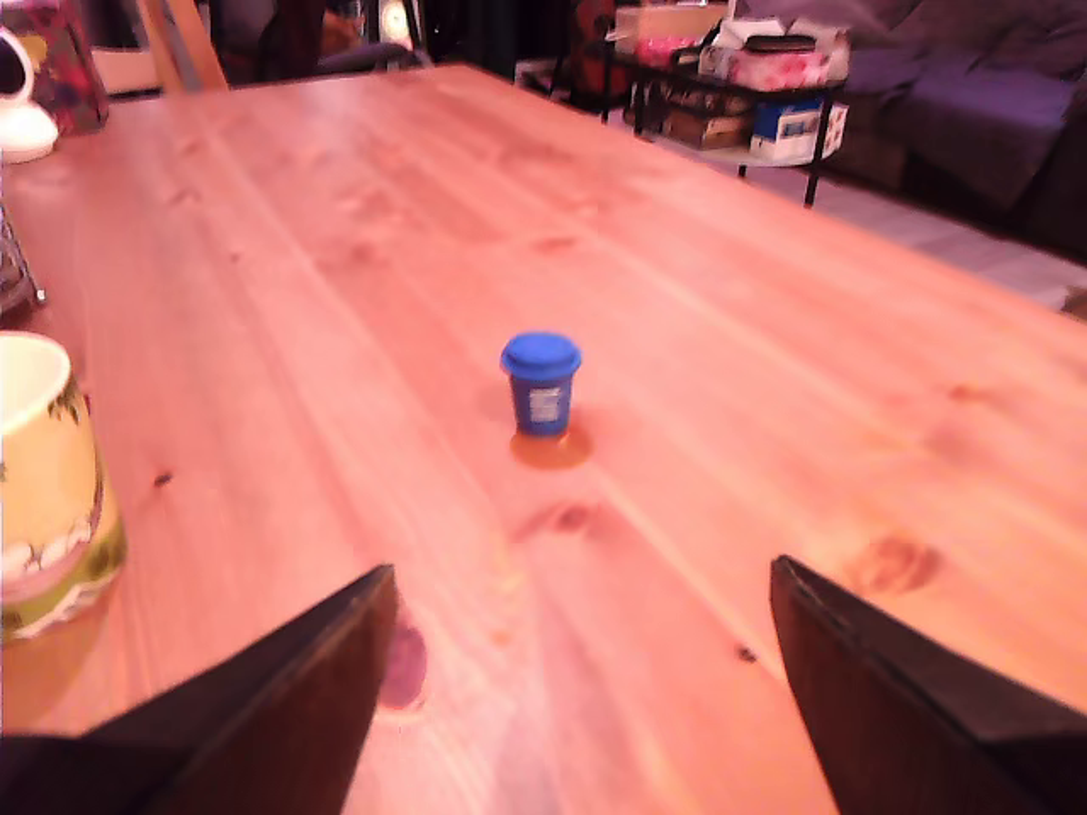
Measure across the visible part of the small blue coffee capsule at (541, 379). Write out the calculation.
Actual size: about 4.9 cm
Edge pixels: (541, 331), (541, 437)
Size in the image = 437 - 331 = 106 px
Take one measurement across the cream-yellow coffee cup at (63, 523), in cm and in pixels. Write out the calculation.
Actual size: about 9.6 cm
Edge pixels: (60, 345), (66, 622)
Size in the image = sqrt((66 - 60)^2 + (622 - 345)^2) = 277 px
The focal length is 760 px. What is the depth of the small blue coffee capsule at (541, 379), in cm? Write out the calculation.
Depth = focal length * actual size / size in the image = 760 * 4.9 / 106 = 35.1 cm
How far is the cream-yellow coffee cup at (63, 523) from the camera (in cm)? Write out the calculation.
Depth = focal length * actual size / size in the image = 760 * 9.6 / 277 = 26.3 cm
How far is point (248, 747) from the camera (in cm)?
8.2
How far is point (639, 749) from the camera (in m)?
0.227
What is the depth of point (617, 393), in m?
0.387
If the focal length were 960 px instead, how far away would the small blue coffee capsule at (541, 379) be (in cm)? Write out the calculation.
Depth = focal length * actual size / size in the image = 960 * 4.9 / 106 = 44.4 cm
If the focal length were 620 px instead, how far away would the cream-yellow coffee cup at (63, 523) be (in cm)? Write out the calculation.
Depth = focal length * actual size / size in the image = 620 * 9.6 / 277 = 21.5 cm
